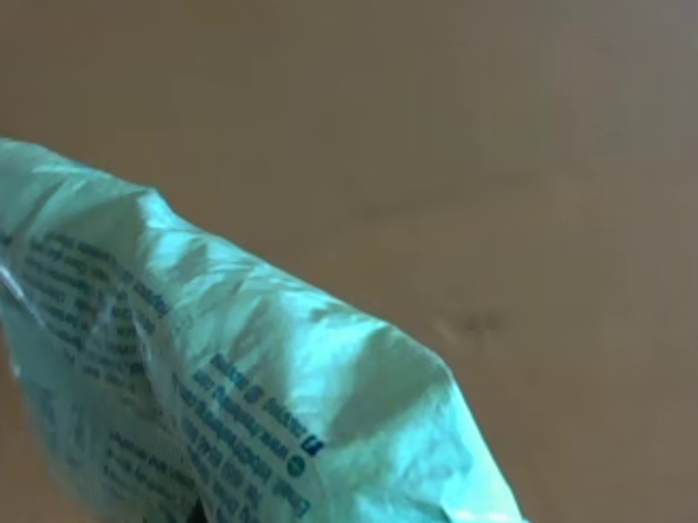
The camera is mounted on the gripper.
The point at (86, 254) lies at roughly 9.1 cm from the camera.
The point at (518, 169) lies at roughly 20.4 cm from the camera.
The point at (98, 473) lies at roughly 9.9 cm from the camera.
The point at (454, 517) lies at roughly 6.5 cm from the camera.
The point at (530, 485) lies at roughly 24.9 cm from the camera.
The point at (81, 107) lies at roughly 21.8 cm from the camera.
